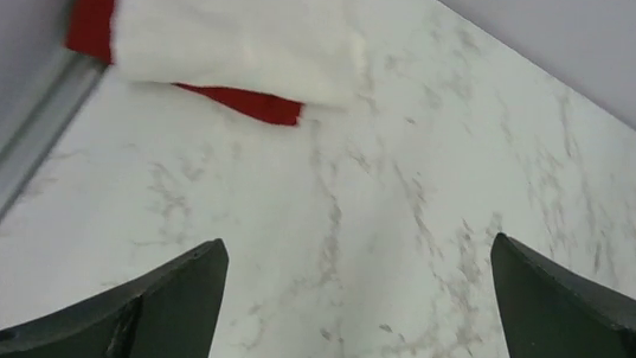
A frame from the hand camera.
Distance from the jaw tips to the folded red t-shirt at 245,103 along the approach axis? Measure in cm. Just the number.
27.0
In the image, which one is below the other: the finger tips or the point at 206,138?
the finger tips
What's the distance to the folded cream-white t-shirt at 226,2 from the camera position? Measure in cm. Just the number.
41.6
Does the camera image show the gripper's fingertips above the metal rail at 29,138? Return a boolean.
false
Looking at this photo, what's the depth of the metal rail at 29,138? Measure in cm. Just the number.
40.3
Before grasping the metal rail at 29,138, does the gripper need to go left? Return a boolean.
true
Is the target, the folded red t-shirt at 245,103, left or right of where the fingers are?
left
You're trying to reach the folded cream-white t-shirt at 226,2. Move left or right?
left
